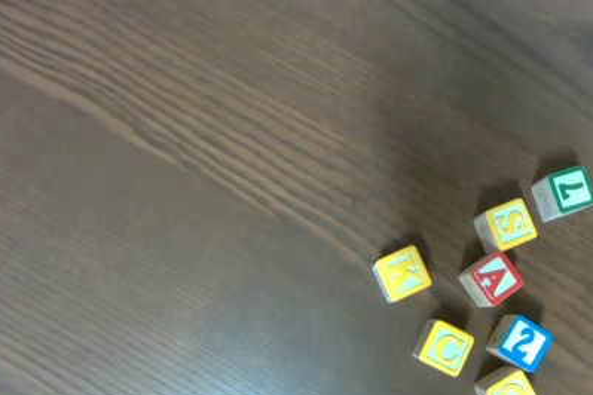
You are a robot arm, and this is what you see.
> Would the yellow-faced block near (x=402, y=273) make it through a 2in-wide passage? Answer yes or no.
Yes.
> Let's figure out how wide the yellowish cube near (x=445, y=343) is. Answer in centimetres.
About 3.4cm.
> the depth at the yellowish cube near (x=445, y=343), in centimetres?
32.7cm from the camera.
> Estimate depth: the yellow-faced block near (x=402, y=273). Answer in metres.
It's 0.329m away.
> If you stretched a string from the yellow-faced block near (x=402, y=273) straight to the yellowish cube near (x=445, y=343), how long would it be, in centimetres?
Looks like 5.5cm.
